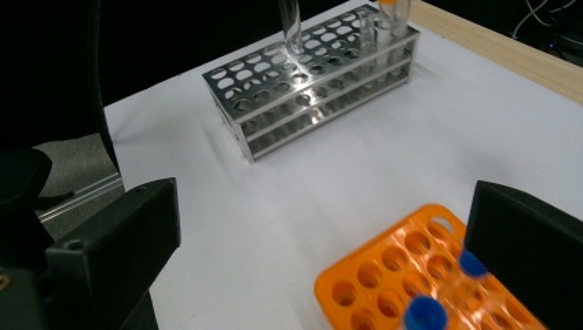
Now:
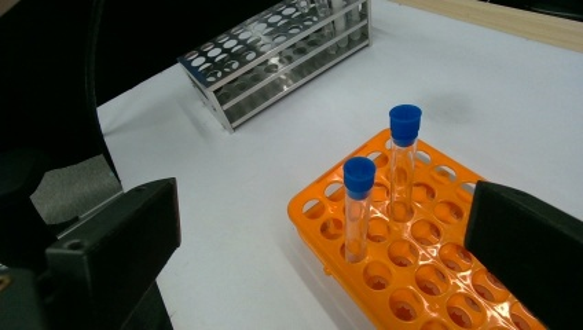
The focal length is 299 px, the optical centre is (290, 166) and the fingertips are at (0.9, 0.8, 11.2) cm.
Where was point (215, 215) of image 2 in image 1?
[227, 261]
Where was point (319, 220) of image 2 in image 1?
[350, 309]
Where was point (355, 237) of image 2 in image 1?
out of view
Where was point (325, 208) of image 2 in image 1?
[357, 294]
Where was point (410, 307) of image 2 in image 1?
out of view
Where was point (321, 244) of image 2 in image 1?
out of view
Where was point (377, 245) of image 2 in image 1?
out of view
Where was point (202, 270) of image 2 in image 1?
[210, 326]
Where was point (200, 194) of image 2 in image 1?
[212, 232]
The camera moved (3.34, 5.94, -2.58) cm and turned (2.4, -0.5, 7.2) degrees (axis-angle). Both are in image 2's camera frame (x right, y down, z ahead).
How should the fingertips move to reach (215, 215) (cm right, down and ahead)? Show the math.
In image 1: (227, 261)
Lens distortion: small
Without the rotation = (227, 261) rotated by (-2.4, 0.5, -7.2) degrees = (242, 282)
Parallax in y = 282 - 215 = 67 px
Pixels from centre = 282 - 166 = 116 px
Depth = (focal length · move down - pixels from centre · move ahead) / parallax = (299 · 5.94 - 116 · (-2.58)) / 67 = (1776.06 - (-299.28)) / 67 = 2075.34 / 67 = 31.0 cm
Right of the camera = (x - centre x) · depth / focal length = (215 - 290) · 31.0 / 299 = -7.8 cm
Down from the camera = (y - centre y) · depth / focal length = (215 - 166) · 31.0 / 299 = 5.1 cm
Offset = (right, down, depth) - fingertips = (-7.8, 5.1, 31.0) - (0.9, 0.8, 11.2) = (-8.7, 4.3, 19.8) cm
Would closing now pinch that exact spot? no
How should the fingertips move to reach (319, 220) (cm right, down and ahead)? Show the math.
In image 1: (350, 309)
Lens distortion: small
Without the rotation = (350, 309) rotated by (-2.4, 0.5, -7.2) degrees = (373, 316)
Parallax in y = 316 - 220 = 96 px
Pixels from centre = 316 - 166 = 150 px
Depth = (focal length · move down - pixels from centre · move ahead) / parallax = (299 · 5.94 - 150 · (-2.58)) / 96 = (1776.06 - (-387)) / 96 = 2163.06 / 96 = 22.5 cm
Right of the camera = (x - centre x) · depth / focal length = (319 - 290) · 22.5 / 299 = 2.2 cm
Down from the camera = (y - centre y) · depth / focal length = (220 - 166) · 22.5 / 299 = 4.1 cm
Offset = (right, down, depth) - fingertips = (2.2, 4.1, 22.5) - (0.9, 0.8, 11.2) = (1.3, 3.3, 11.3) cm
Would closing now pinch that exact spot? no
